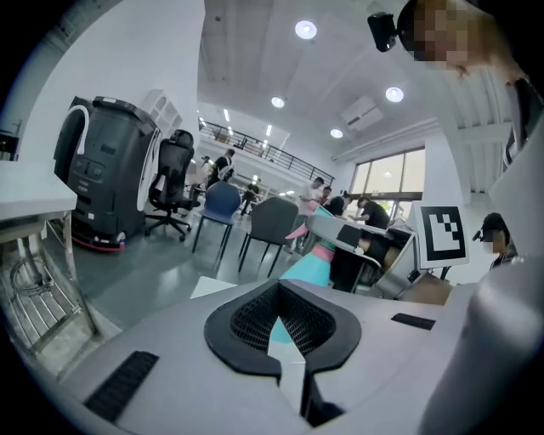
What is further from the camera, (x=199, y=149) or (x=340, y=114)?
(x=199, y=149)

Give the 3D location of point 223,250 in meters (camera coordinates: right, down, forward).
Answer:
(-0.537, 0.349, 1.281)

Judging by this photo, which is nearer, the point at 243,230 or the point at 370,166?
the point at 243,230

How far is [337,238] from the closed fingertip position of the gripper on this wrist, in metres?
0.08

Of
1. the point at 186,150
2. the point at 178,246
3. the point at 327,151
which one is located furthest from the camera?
the point at 327,151

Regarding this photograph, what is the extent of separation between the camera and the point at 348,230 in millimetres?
135

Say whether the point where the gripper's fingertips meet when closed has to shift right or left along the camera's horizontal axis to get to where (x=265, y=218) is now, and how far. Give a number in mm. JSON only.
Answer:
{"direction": "left", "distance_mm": 86}

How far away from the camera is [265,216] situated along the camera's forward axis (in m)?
1.07

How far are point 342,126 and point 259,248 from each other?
19.053 ft

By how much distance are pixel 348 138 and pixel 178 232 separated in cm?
685.1

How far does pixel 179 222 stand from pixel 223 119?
22.348ft

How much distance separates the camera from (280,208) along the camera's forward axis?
1.08 m

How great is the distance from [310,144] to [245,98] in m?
3.79

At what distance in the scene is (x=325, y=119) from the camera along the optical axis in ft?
14.60

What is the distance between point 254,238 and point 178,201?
850 millimetres

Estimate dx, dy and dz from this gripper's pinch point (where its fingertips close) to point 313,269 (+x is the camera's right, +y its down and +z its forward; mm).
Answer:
(44, 18, 53)

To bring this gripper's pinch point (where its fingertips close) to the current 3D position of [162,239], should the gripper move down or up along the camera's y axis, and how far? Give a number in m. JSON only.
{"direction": "down", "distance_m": 0.182}

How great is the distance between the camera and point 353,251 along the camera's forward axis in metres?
0.13

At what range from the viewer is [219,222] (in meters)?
1.27

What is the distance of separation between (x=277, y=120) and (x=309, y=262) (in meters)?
6.86

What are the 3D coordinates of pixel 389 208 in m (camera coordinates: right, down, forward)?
(3.703, -0.279, 3.338)

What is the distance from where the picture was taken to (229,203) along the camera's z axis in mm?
1530

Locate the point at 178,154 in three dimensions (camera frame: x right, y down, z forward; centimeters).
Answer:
(-92.8, -60.5, 98.9)

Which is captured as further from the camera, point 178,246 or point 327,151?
point 327,151

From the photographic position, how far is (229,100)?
4.51 m

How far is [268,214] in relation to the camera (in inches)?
42.16

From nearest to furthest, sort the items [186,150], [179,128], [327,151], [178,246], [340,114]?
1. [186,150]
2. [178,246]
3. [179,128]
4. [340,114]
5. [327,151]
